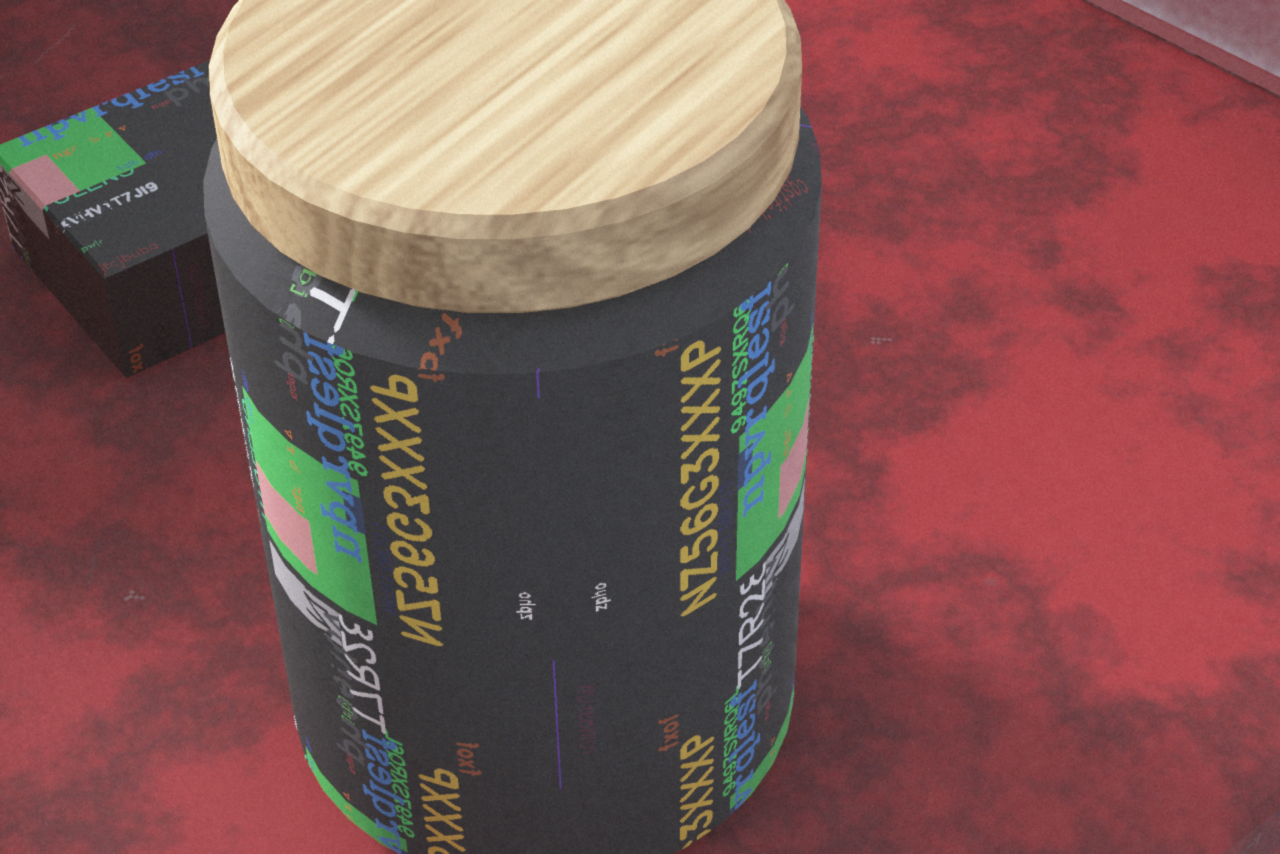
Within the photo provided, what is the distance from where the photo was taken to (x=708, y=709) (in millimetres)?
336

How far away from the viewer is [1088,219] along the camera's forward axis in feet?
1.55

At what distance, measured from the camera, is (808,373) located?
0.32 meters

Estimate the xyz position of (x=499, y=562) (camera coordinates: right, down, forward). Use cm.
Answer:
(-1.8, 1.7, 30.1)

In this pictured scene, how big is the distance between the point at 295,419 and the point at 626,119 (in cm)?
5.8

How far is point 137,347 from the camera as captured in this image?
0.44m

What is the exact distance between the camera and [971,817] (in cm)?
36.5

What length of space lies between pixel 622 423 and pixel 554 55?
0.05 meters

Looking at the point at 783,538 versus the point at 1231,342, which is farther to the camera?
the point at 1231,342

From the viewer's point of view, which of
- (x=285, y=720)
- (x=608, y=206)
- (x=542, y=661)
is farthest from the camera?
(x=285, y=720)

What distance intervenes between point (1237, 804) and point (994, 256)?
136 millimetres

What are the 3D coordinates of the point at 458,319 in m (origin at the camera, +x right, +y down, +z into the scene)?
(-0.022, -0.013, 0.278)

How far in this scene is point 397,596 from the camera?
0.31m

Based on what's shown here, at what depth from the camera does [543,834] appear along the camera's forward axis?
34.1 centimetres

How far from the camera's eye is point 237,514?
1.360 ft

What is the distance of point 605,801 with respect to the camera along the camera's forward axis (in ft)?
1.11

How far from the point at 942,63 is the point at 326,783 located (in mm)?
232

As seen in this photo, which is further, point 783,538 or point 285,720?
point 285,720

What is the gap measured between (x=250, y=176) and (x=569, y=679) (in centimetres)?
8.3

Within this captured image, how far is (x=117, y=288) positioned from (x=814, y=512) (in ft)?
0.43

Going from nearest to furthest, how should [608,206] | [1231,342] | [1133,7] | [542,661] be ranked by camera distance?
[608,206]
[542,661]
[1231,342]
[1133,7]

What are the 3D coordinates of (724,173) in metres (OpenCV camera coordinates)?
(0.010, -0.030, 0.276)

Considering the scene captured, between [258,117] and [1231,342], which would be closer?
[258,117]
